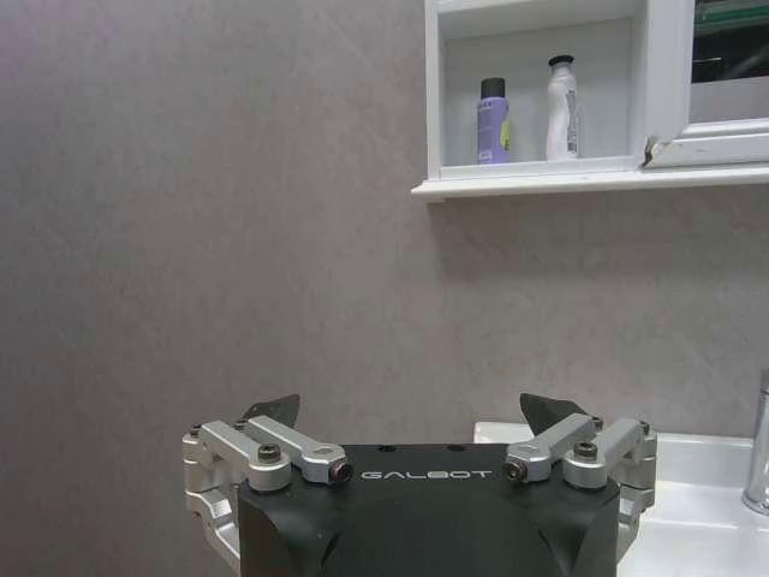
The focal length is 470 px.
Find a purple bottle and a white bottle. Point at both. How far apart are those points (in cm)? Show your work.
Purple bottle: pixel (493, 107), depth ≈ 56.6 cm
White bottle: pixel (561, 89), depth ≈ 55.5 cm
Gap across the image ≈ 8.1 cm
Depth gap = 56.6 - 55.5 = 1.1 cm
Distance = √(gap across the image² + depth gap²) = √(8.1² + 1.1²) = 8.2 cm
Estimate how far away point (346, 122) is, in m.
0.684
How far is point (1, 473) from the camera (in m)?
0.923
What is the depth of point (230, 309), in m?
0.764
